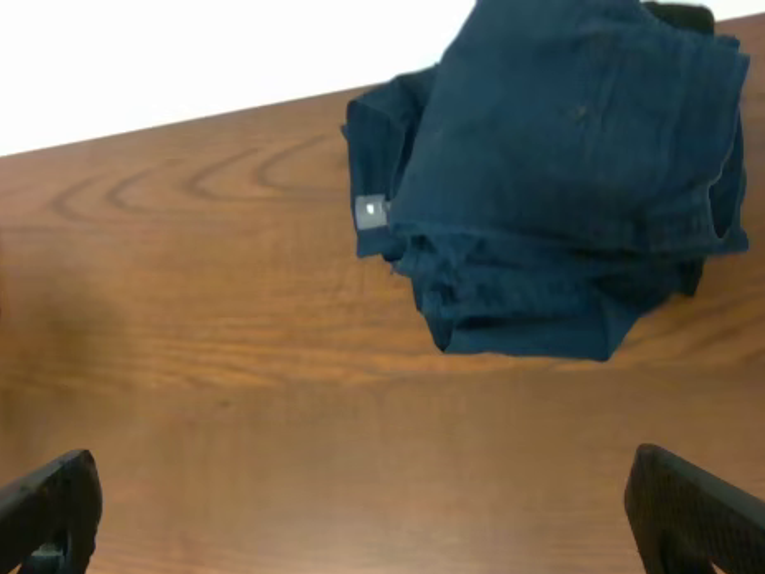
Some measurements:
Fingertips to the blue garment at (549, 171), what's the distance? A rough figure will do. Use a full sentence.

Measured at the fingertips, my distance to the blue garment at (549, 171) is 38 centimeters.

